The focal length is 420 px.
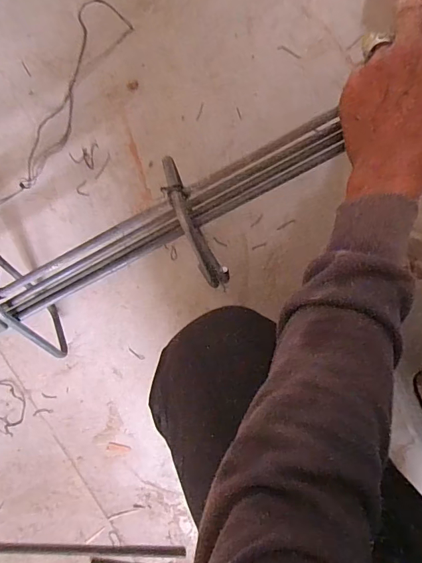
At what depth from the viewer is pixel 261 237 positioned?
0.488 m

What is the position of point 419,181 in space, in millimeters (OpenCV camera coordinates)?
(149, -70, 315)

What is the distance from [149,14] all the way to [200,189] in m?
0.237

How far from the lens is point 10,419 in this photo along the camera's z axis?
1.661 feet

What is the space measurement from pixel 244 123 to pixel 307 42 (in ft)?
0.332

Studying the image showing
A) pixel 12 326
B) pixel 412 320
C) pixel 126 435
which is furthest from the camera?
pixel 126 435

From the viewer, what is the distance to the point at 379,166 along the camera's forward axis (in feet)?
1.057

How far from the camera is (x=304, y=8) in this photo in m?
0.464

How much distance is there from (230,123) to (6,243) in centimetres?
29.4

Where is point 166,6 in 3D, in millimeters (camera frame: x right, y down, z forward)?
(-48, -289, 461)

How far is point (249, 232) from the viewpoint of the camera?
48.8 cm

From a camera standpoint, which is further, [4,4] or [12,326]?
[4,4]

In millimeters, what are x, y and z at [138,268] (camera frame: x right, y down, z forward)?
(-87, -14, 488)

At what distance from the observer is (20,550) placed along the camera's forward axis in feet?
1.728

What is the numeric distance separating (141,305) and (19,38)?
1.060 ft

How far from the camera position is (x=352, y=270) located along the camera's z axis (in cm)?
28.5

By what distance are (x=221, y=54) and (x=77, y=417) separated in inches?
17.92

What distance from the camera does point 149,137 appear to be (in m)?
0.476

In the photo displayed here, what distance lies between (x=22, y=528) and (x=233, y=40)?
2.114 ft

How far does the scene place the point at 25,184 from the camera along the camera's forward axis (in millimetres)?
461

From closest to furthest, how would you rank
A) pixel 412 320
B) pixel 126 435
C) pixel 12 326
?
1. pixel 12 326
2. pixel 412 320
3. pixel 126 435

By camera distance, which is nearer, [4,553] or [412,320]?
[412,320]

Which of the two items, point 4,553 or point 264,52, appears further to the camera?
point 4,553
